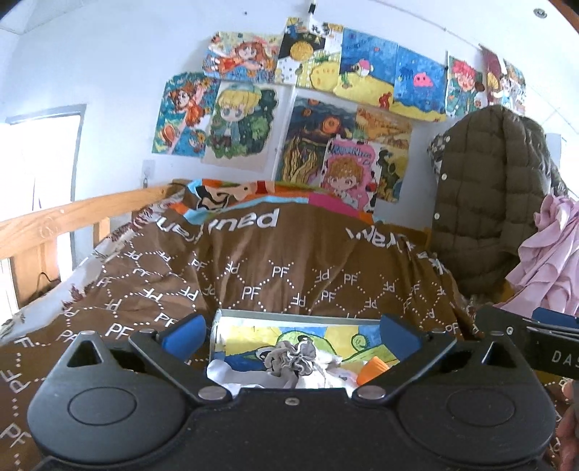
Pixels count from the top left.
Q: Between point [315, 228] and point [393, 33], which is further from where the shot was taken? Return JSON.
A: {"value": "point [393, 33]"}
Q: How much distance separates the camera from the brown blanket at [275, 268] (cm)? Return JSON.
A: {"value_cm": 55.5}
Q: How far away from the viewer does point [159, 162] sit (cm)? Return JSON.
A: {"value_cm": 101.1}
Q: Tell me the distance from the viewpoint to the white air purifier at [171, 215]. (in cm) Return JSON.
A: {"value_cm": null}
